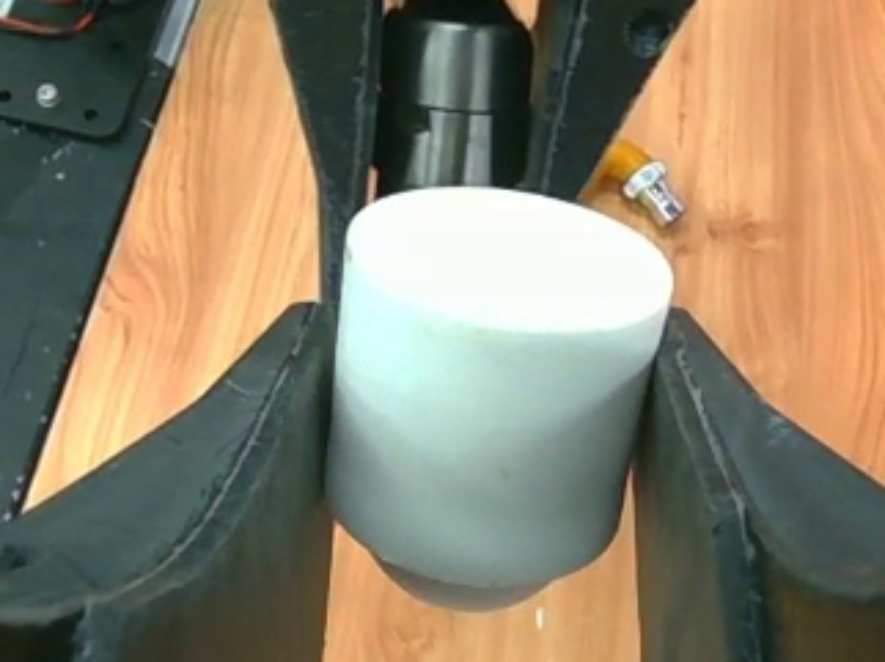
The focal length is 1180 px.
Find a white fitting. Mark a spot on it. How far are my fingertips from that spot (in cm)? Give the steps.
Where the fingertips would meet: pixel (435, 347), depth ≈ 14.9 cm
White fitting: pixel (507, 292), depth ≈ 11.2 cm
Forward = object depth - fingertip depth = 11.2 - 14.9 = -3.7 cm
Right of the fingertips ≈ 0.8 cm
Down from the fingertips ≈ -1.0 cm
Straight-line distance = √(forward² + right² + down²) = √((-3.7)² + 0.8² + (-1.0)²) = 3.9 cm
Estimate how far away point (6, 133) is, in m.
0.535
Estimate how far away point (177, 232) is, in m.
0.531
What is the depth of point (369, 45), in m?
0.187
